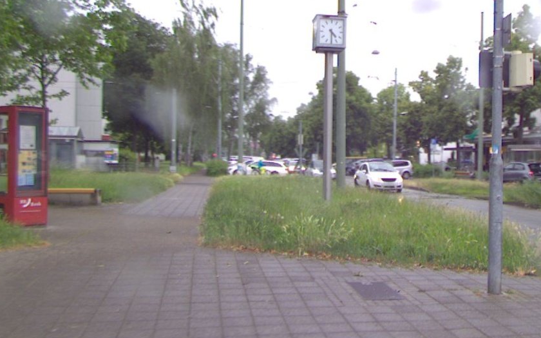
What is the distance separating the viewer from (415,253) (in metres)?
9.75

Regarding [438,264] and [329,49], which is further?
[329,49]

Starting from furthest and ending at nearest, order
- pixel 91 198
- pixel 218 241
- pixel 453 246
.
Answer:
pixel 91 198, pixel 218 241, pixel 453 246

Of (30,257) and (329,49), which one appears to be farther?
(329,49)

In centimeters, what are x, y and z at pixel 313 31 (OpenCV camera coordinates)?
(113, -339, 1632)

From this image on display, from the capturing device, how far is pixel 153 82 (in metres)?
56.2

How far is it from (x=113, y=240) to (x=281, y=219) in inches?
121

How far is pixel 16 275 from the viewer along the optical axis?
808cm

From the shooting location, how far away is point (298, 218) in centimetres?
1166

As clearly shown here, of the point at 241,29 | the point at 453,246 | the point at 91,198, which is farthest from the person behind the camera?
the point at 241,29

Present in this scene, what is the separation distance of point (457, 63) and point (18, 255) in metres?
56.4

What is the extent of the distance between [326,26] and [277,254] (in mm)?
7687

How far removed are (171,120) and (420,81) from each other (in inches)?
1175

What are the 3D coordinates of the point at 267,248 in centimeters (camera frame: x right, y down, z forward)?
(-2, 119, 1011)

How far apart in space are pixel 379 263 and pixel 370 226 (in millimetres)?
2564

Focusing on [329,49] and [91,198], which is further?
[91,198]

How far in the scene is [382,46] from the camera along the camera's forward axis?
4207 cm

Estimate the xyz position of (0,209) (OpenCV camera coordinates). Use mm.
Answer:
(-4364, 639, 11139)

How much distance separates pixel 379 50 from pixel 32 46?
24.0 m

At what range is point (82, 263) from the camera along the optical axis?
8822 mm

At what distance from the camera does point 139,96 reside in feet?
202

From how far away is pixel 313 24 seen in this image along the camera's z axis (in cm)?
1633

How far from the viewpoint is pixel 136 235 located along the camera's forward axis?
11600mm
